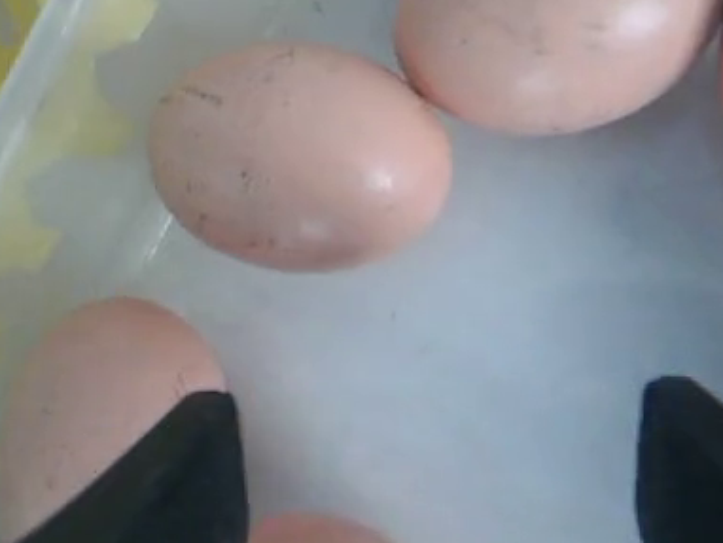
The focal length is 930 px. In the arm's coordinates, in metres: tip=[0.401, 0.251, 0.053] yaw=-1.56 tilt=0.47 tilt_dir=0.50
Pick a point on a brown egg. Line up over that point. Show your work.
Brown egg: pixel (301, 159)
Where the gripper would land: (507, 379)
Gap right in the picture ≈ -0.032 m
Gap up in the picture ≈ 0.041 m
Picture right, in the arm's axes = (cos(yaw), sin(yaw)) = (cos(-1.56), sin(-1.56)) = (0.011, -1.000)
Picture up, in the arm's axes = (-sin(yaw), cos(yaw)) = (1.000, 0.011)
Move = gap right × picture right + gap up × picture up = -0.032 × (0.011, -1.000) + 0.041 × (1.000, 0.011) = (0.041, 0.032) m
New position = tip + move = (0.401, 0.251) + (0.041, 0.032) = (0.442, 0.283) m
Length of the move = √(0.041² + 0.032²) = 0.052 m
Already lined up (within 0.02 m)? 0.052 ≥ 0.02, so no
